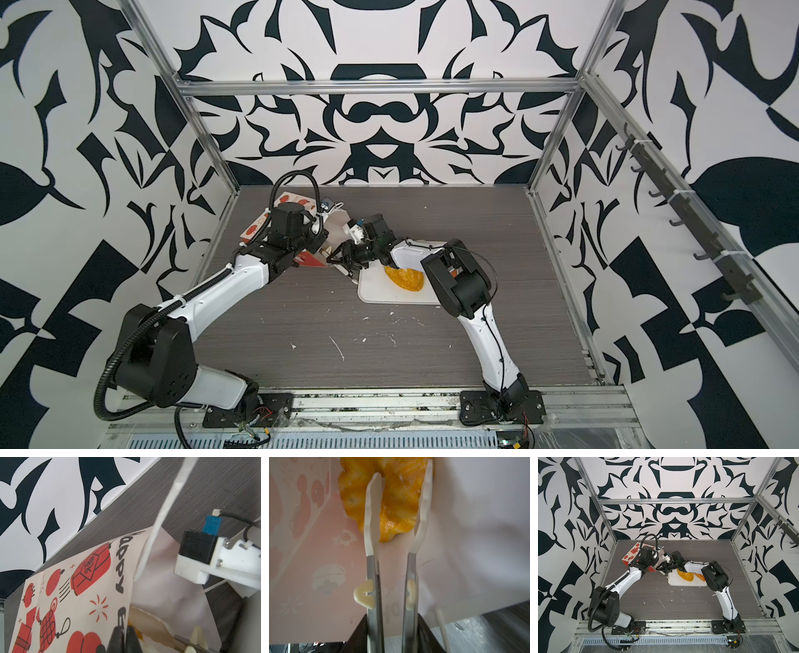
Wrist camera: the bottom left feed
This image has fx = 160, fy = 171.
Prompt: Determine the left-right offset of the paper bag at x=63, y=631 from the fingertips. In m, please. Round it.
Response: It comes to 0.05 metres to the left.

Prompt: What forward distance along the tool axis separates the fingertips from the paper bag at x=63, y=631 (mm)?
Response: 27 millimetres from the fingertips.

